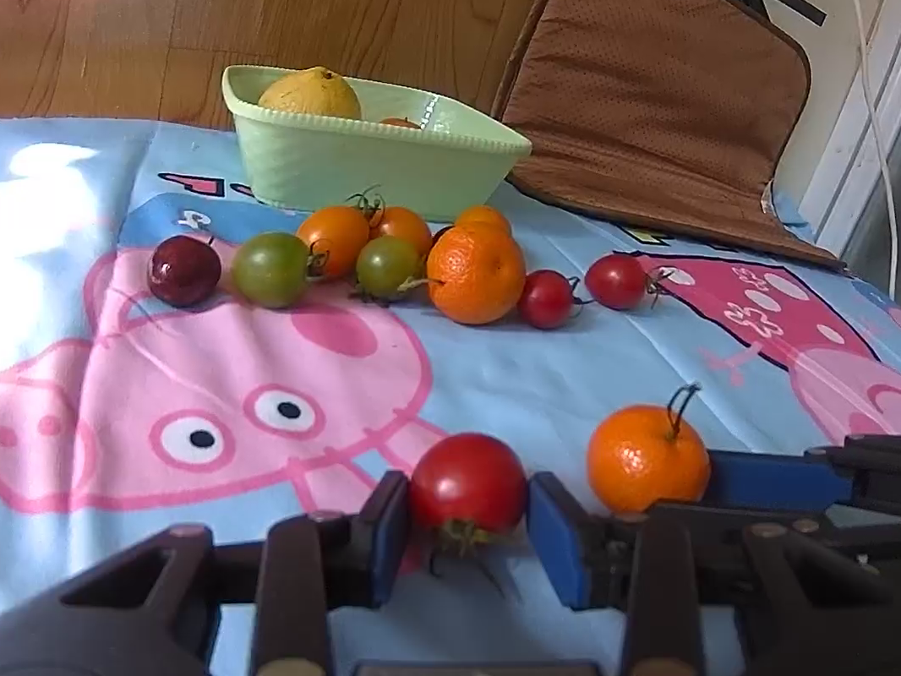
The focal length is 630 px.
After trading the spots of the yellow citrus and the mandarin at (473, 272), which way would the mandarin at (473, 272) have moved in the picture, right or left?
left
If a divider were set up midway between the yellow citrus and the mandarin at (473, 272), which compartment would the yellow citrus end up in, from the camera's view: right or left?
left
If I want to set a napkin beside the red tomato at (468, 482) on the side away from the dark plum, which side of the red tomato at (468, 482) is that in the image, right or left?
right
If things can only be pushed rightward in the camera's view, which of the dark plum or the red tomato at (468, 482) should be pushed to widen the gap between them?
the red tomato
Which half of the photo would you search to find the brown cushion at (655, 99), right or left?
right
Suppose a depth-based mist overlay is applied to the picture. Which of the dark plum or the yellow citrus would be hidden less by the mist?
the dark plum
